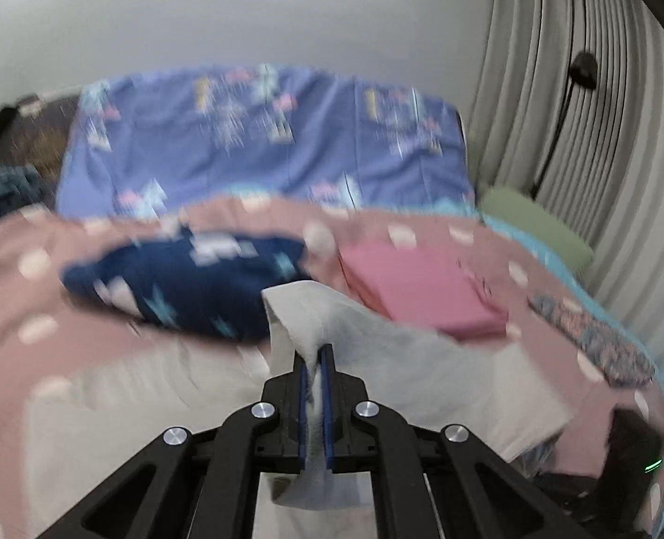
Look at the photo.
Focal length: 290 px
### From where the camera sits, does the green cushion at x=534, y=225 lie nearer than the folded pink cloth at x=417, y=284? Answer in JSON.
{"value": false}

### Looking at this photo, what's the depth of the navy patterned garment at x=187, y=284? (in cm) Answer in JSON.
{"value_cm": 30.0}

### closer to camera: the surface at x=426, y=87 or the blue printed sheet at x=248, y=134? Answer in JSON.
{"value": "blue printed sheet at x=248, y=134"}

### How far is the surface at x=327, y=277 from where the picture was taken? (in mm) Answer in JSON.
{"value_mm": 505}

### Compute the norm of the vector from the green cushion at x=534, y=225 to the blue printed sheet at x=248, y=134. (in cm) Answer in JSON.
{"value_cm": 106.4}

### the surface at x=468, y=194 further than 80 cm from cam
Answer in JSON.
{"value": true}

